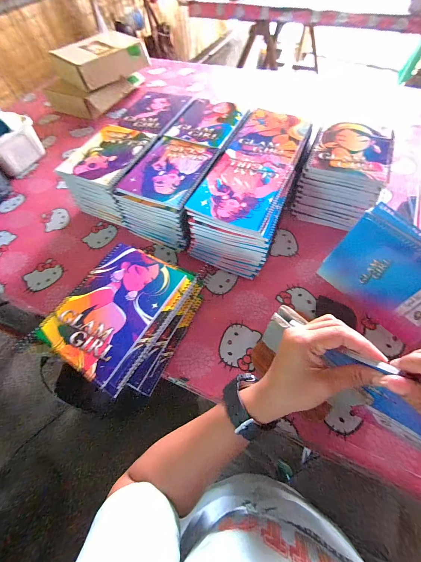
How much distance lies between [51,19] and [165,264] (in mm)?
1561

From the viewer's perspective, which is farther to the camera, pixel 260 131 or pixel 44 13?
pixel 44 13

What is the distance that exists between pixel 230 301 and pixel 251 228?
15.2cm

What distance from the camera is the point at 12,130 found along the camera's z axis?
0.666 m

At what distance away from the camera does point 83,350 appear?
13.71 inches

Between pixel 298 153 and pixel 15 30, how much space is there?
1.393 metres

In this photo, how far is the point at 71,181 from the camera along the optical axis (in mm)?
552

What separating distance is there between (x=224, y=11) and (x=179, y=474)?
2.347 meters

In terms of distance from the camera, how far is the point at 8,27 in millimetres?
1002

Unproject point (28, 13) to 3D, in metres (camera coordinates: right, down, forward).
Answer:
(-0.796, -1.173, 1.053)

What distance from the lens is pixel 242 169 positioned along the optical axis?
501 millimetres

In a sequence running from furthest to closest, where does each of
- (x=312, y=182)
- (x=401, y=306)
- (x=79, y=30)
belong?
1. (x=79, y=30)
2. (x=312, y=182)
3. (x=401, y=306)

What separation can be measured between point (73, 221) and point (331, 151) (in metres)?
0.638

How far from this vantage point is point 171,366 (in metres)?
0.425

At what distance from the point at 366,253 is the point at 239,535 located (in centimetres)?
42.6

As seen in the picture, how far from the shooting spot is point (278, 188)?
462mm

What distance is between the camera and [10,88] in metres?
1.063

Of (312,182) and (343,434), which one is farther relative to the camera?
(312,182)

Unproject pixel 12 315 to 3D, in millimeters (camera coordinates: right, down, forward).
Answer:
(-612, 106, 743)

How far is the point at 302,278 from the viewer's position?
0.503 meters

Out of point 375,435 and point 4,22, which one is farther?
point 4,22

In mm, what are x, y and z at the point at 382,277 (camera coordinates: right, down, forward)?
(298, -5, 415)

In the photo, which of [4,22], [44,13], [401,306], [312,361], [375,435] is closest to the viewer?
[312,361]
